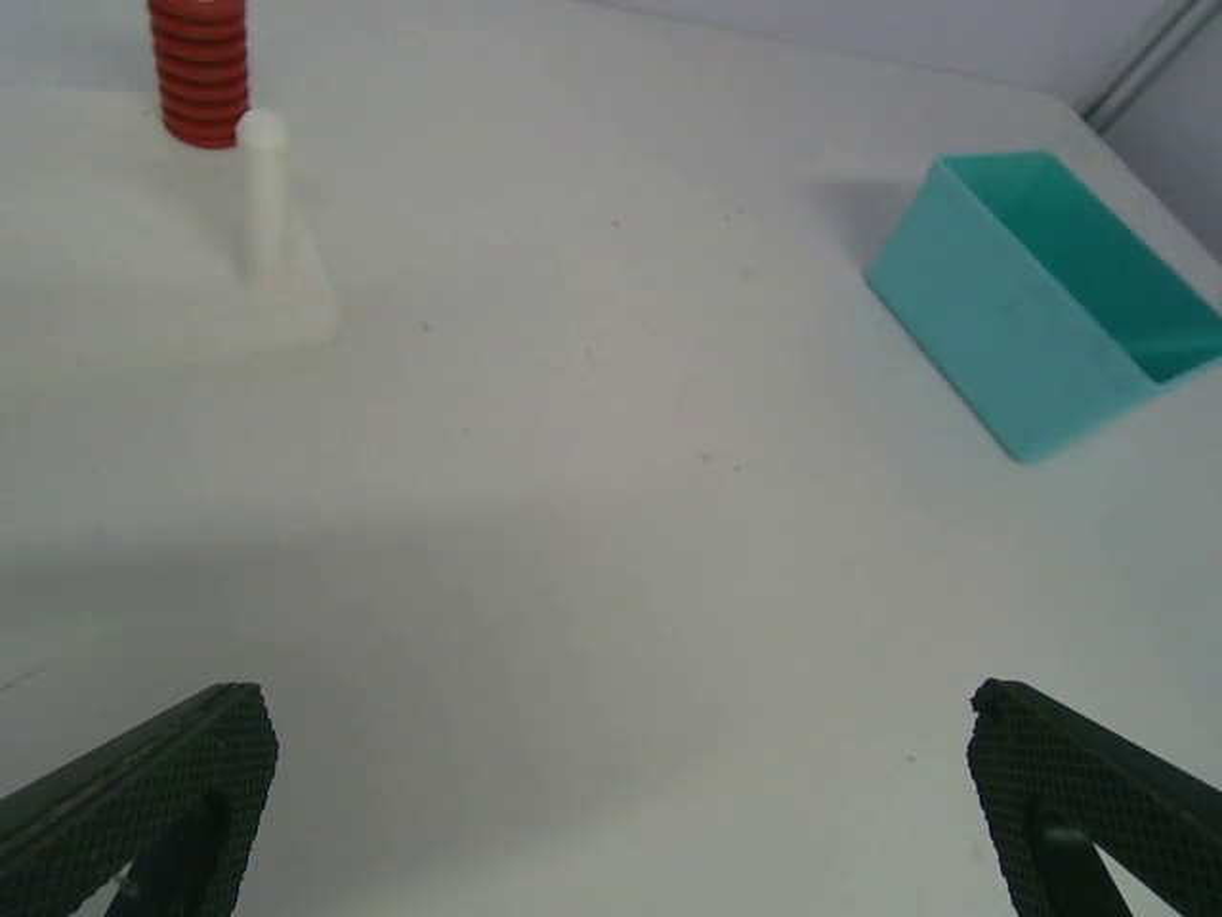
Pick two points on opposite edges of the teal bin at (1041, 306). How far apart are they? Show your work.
Actual size ≈ 13.4 cm
Edges: (933, 166), (1131, 406)
Size in pixels = √((1131 - 933)² + (406 - 166)²) = 311 px
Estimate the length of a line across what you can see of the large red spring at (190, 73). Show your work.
Actual size ≈ 2.8 cm
Edges: (159, 75), (247, 72)
Size in pixels = √((247 - 159)² + (75 - 72)²) = 88 px
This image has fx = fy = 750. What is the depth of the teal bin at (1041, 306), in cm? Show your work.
Depth = focal length × actual size / size in pixels = 750 × 13.4 / 311 = 32.3 cm
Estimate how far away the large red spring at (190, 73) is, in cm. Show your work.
Depth = focal length × actual size / size in pixels = 750 × 2.8 / 88 = 23.9 cm
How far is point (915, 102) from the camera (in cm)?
55.3
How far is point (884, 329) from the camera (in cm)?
37.6
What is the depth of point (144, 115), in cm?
27.0
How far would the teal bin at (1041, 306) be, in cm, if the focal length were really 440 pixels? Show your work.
Depth = focal length × actual size / size in pixels = 440 × 13.4 / 311 = 19.0 cm
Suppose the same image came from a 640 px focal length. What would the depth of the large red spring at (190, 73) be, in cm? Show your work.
Depth = focal length × actual size / size in pixels = 640 × 2.8 / 88 = 20.4 cm
